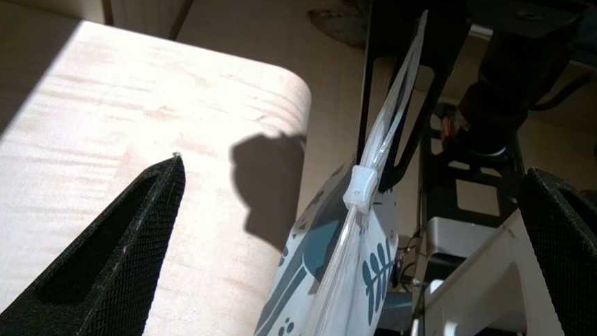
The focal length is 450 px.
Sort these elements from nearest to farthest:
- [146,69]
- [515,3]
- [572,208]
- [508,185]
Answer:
[572,208] < [515,3] < [146,69] < [508,185]

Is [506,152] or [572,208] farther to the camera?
[506,152]

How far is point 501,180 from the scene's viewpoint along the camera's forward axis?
24.60 inches

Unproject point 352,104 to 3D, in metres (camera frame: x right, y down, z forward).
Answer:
(0.187, -0.214, 1.549)

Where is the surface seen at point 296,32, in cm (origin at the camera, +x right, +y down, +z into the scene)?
(-0.7, -50.2, 171.3)

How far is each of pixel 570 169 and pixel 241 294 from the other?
5.381 feet

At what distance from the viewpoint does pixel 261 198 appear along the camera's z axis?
13.09 inches

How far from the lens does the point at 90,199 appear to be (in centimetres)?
30.5

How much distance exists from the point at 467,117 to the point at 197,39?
116.6 cm

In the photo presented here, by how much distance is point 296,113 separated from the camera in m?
0.401

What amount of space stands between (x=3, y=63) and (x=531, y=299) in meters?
0.431

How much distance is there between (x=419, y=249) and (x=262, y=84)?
299 millimetres

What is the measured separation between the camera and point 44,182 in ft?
1.006

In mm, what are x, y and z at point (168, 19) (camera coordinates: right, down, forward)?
(-401, -456, 1433)

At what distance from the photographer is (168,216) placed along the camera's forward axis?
11.0cm

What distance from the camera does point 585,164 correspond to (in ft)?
5.263

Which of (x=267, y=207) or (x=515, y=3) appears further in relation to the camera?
(x=267, y=207)

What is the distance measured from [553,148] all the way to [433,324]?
1423 millimetres

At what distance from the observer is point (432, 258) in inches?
20.76

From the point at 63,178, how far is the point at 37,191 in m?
0.018

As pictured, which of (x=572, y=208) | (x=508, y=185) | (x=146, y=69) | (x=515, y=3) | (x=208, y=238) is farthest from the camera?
(x=508, y=185)

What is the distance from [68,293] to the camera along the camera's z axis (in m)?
0.082
